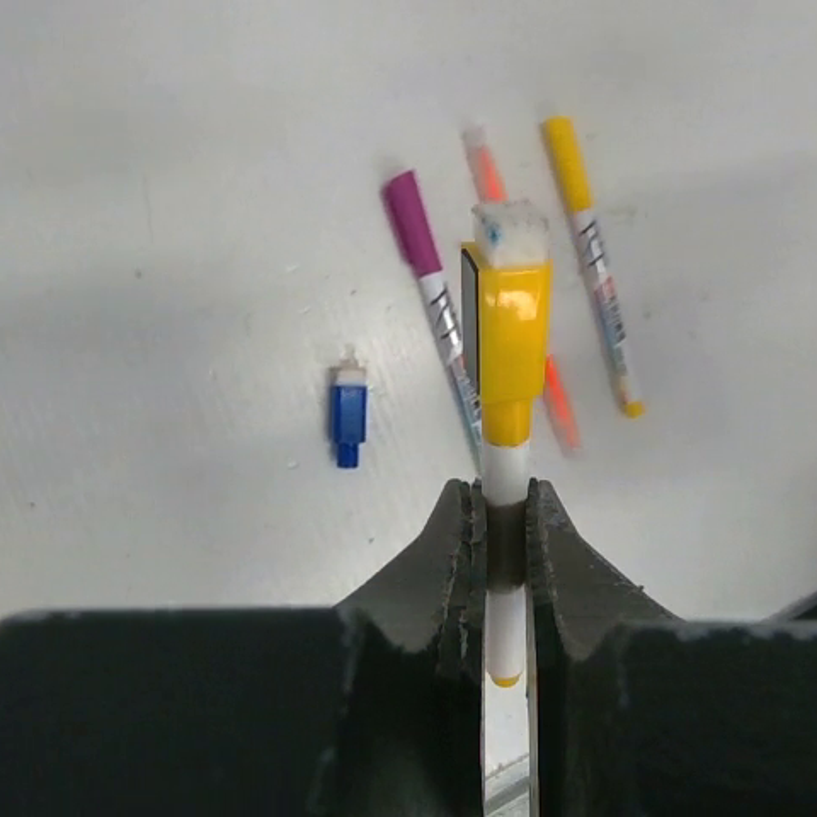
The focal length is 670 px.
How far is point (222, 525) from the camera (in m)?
0.255
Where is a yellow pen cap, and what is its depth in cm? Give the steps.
Location: (567, 160)
Opposite edges: (555, 118), (581, 210)
Size in pixels = √((581 - 555)² + (210 - 118)²) = 96 px
True size ≈ 4.1 cm
Depth = focal length · true size / size in pixels = 670 · 4.1 / 96 = 28.6 cm
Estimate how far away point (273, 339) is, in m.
0.258
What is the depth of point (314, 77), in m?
0.259
